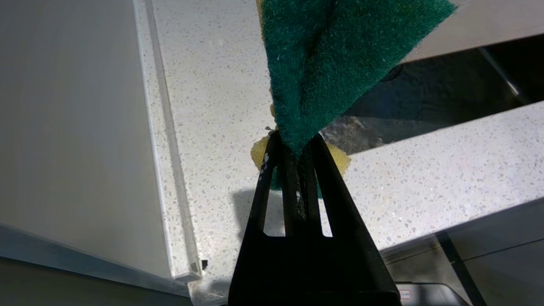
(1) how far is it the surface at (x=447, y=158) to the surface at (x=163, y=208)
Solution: roughly 11.1 in
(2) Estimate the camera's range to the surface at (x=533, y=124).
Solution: It's about 13.7 in away.
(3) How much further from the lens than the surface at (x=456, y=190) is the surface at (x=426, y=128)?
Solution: Roughly 1.9 in farther from the camera.
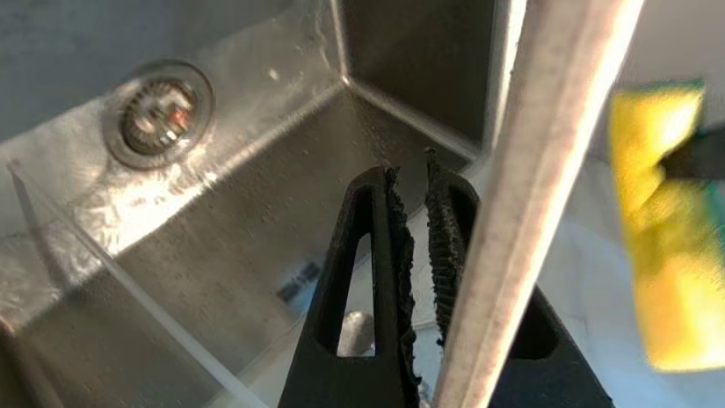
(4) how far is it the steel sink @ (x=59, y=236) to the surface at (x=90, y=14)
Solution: roughly 8.4 in
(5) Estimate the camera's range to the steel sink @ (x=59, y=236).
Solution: It's about 20.9 in away.
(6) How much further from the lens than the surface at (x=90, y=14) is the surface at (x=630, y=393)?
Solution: Roughly 4.8 in farther from the camera.
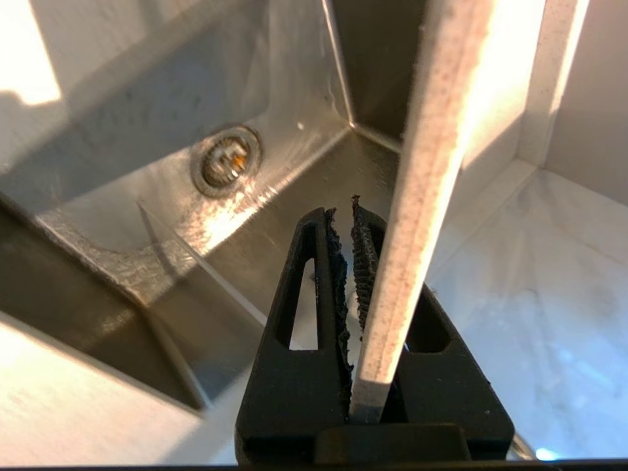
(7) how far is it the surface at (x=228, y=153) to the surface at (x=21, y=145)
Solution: roughly 15.3 in
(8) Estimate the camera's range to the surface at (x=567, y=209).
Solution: It's about 27.4 in away.
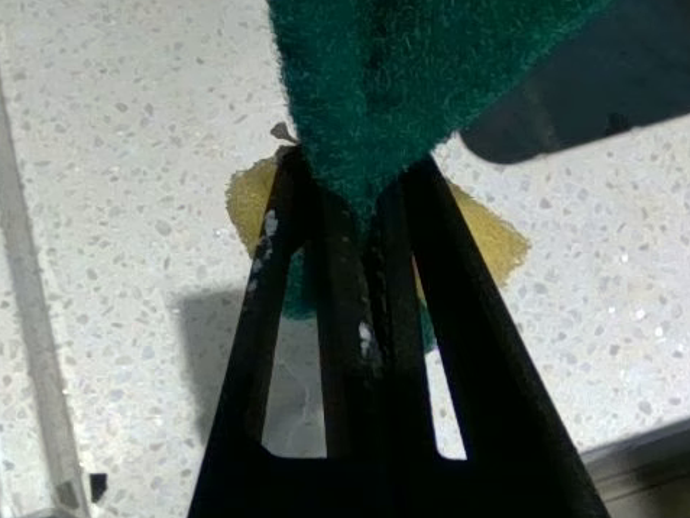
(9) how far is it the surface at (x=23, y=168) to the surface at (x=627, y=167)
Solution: roughly 8.3 in
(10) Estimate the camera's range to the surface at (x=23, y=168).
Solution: It's about 12.8 in away.
